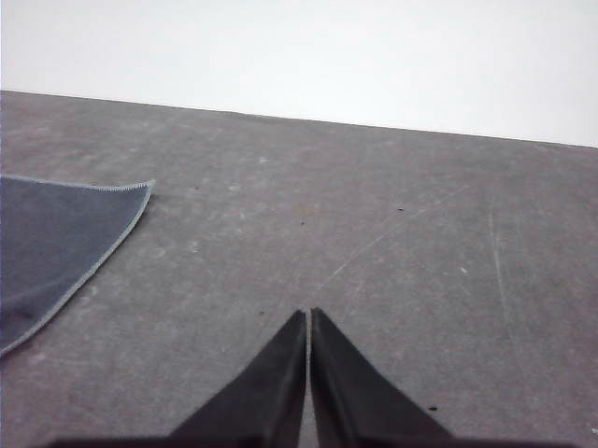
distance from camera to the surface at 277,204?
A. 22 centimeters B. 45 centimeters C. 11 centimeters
B. 45 centimeters

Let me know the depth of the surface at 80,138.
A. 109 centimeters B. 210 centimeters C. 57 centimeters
C. 57 centimeters

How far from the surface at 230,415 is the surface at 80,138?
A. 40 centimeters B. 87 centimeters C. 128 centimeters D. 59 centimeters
D. 59 centimeters

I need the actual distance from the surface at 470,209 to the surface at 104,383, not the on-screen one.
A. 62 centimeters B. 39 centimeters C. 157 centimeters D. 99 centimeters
B. 39 centimeters

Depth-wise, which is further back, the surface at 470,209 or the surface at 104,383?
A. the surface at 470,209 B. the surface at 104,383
A. the surface at 470,209

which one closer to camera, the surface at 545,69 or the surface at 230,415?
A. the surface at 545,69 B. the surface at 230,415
B. the surface at 230,415

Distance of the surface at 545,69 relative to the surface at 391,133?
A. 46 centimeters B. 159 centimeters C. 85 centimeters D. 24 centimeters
D. 24 centimeters

